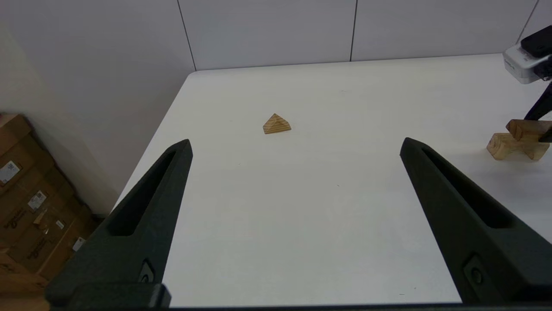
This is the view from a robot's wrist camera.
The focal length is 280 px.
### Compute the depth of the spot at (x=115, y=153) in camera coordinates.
91.9 centimeters.

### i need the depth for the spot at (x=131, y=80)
74.2 centimeters.

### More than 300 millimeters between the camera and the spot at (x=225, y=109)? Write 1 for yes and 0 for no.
1

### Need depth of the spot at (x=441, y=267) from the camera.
29.9 centimeters.

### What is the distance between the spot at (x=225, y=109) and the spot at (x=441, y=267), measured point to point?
44.7 centimeters.

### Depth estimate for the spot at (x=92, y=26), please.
64.8 centimeters.

